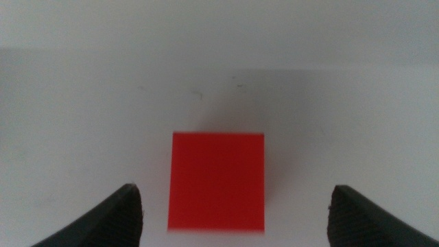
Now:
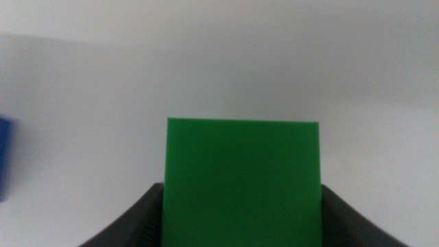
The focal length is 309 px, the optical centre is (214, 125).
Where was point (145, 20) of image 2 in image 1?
out of view
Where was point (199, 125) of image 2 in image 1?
moved
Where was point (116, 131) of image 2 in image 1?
out of view
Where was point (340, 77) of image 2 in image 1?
[35, 65]
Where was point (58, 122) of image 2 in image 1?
out of view
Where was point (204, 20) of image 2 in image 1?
out of view
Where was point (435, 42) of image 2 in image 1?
[141, 21]
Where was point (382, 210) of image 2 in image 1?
[59, 193]
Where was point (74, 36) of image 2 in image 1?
out of view
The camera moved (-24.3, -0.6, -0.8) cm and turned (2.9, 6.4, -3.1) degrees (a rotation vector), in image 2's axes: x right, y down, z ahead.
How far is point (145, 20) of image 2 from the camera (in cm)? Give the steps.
Same point in image 1: out of view, so can't triangulate
Depth ~ 21.5 cm
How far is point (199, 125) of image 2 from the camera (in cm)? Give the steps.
Same point in image 1: it moved, so can't triangulate
Depth ~ 10.3 cm
